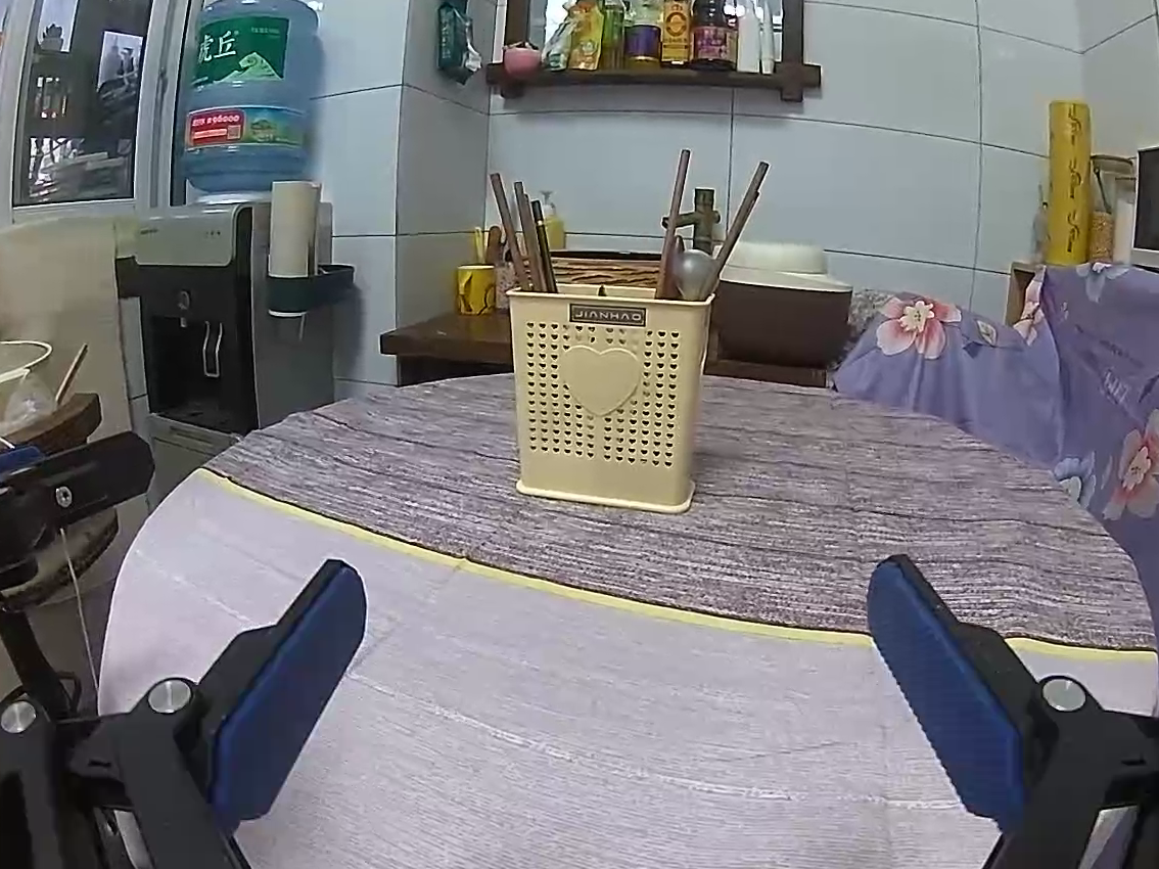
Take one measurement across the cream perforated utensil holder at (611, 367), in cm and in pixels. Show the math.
Real size ≈ 13.1 cm
Edges: (515, 386), (698, 404)
Size in the image = √((698 - 515)² + (404 - 386)²) = 184 px
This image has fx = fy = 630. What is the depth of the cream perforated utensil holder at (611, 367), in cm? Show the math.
Depth = focal length × real size / size in the image = 630 × 13.1 / 184 = 44.9 cm
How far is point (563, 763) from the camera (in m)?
0.22
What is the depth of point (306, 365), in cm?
112.6
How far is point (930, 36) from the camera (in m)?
1.16
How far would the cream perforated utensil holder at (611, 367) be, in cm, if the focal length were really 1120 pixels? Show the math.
Depth = focal length × real size / size in the image = 1120 × 13.1 / 184 = 79.7 cm
